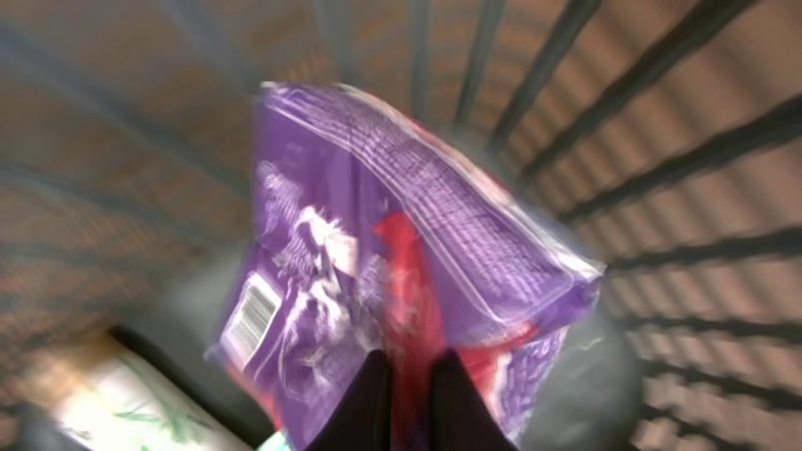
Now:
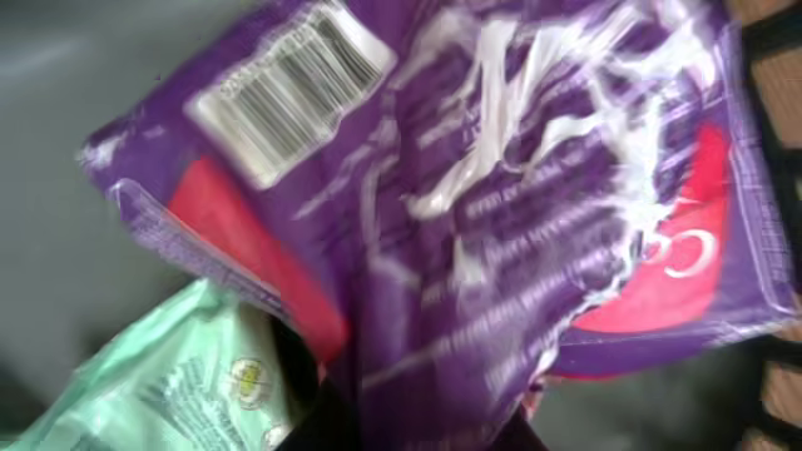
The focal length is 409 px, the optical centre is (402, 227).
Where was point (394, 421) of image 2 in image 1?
on the gripper
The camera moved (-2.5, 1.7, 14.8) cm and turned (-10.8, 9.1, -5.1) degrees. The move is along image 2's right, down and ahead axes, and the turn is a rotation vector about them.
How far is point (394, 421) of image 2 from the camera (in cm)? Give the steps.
In image 1: it moves with the camera, so can't triangulate
Depth ≈ 6.6 cm
